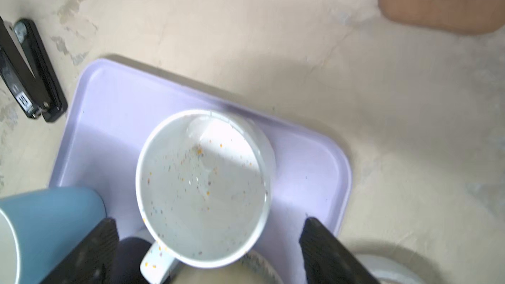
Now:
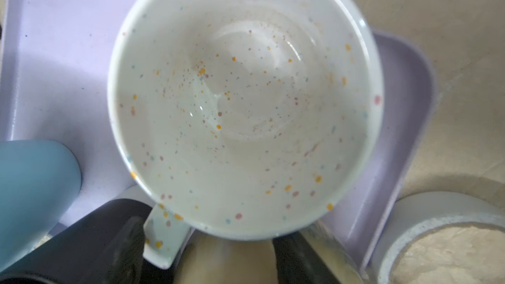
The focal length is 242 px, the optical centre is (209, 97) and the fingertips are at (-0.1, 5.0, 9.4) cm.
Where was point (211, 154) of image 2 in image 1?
[196, 212]
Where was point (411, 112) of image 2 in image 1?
[339, 189]
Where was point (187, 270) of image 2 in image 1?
out of view
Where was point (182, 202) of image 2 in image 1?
[169, 240]
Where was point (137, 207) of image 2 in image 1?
[143, 242]
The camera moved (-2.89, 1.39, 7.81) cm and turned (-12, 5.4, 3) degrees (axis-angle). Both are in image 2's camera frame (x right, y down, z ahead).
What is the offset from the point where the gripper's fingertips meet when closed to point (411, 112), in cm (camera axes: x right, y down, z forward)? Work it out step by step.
In image 1: (339, 189)
Lens distortion: small
Corrected for the turn = (339, 189) rotated by (12, -5.4, -3) degrees = (308, 126)
Shift in x = 308 - 411 = -103 px
Pixels from centre = 308 - 209 = 99 px
Depth = (focal length * move right - pixels from centre * move ahead) / shift = (242 * (-2.89) - 99 * 7.81) / (-103) = (-699.38 - 773.19) / (-103) = -1472.57 / (-103) = 14.3 cm
Right of the camera = (x - centre x) * depth / focal length = (411 - 209) * 14.3 / 242 = 11.9 cm
Down from the camera = (y - centre y) * depth / focal length = (112 - 97) * 14.3 / 242 = 0.9 cm
From the fingertips = (right, down, depth) - fingertips = (11.9, 0.9, 14.3) - (-0.1, 5.0, 9.4) = (12.0, -4.1, 4.9) cm
If I closed now, would that point be between the fingertips? no
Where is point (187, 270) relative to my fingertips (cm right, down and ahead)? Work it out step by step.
In image 1: out of view, so can't triangulate
Depth by eye ≈ 11.3 cm
Right of the camera ≈ -1.0 cm
Down from the camera ≈ 7.6 cm
From the fingertips = (right, down, depth) - fingertips = (-1.0, 7.6, 11.3) - (-0.1, 5.0, 9.4) = (-0.9, 2.6, 1.9) cm
If I closed now, would that point be between the fingertips? no
